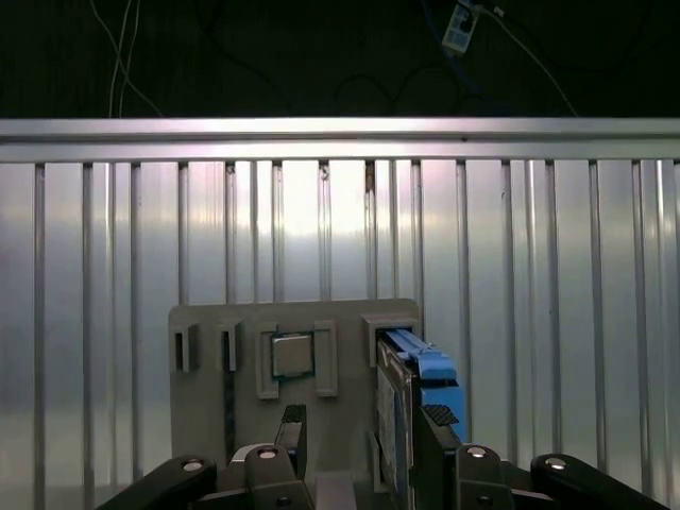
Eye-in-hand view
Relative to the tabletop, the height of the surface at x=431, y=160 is 0 millimeters.
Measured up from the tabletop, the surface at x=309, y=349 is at 15 millimeters.
